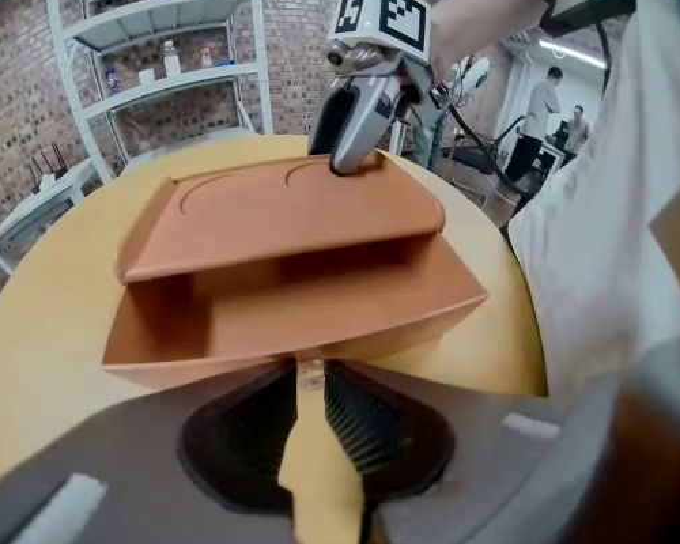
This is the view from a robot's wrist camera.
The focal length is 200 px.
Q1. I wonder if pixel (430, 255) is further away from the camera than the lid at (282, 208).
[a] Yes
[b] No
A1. a

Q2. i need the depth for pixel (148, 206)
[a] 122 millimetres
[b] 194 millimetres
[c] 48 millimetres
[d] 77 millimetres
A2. a

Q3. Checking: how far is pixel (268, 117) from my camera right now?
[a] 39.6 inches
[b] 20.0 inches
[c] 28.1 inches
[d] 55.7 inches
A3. a

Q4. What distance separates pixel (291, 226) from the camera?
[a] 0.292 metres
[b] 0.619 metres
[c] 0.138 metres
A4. c

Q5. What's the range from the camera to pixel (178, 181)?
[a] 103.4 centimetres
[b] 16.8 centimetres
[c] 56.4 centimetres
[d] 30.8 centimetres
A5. b

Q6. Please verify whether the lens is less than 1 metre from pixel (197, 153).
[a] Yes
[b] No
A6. a

